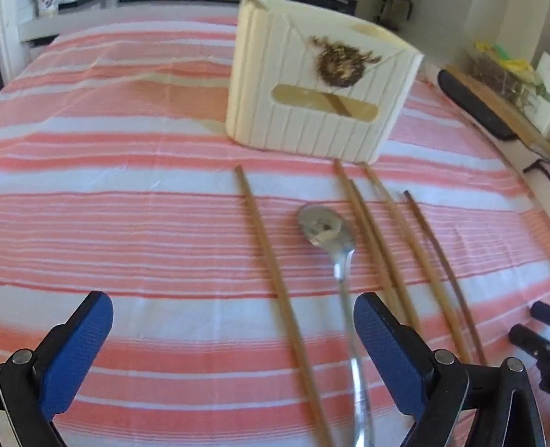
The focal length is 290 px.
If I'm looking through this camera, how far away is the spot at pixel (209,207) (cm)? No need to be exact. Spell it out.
Twenty centimetres

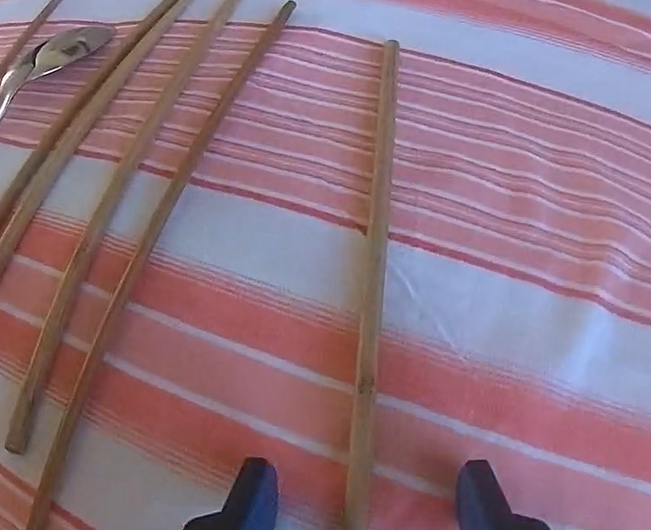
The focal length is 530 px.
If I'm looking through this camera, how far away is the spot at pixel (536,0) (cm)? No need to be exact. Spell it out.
Twenty centimetres

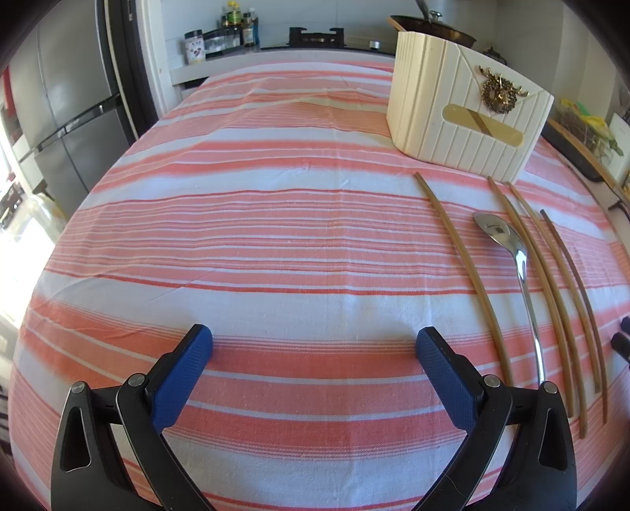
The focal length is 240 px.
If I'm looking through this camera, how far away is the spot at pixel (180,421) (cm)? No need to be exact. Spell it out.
Eight centimetres

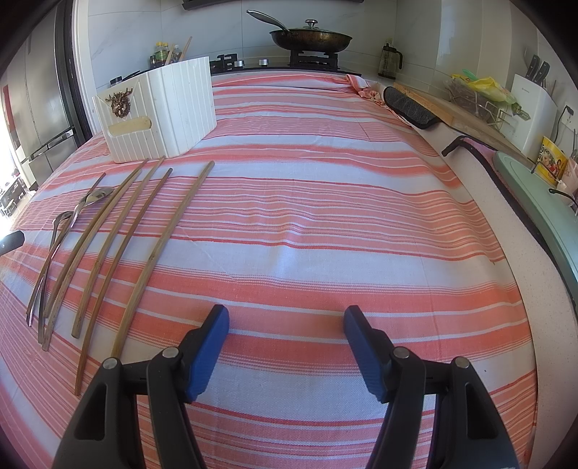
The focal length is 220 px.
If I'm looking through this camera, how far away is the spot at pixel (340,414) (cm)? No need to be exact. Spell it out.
Eight centimetres

